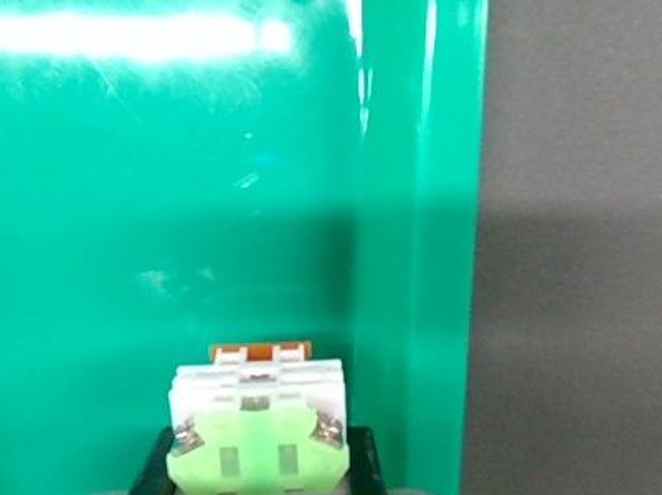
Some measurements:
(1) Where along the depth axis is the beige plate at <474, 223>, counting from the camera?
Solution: not in view
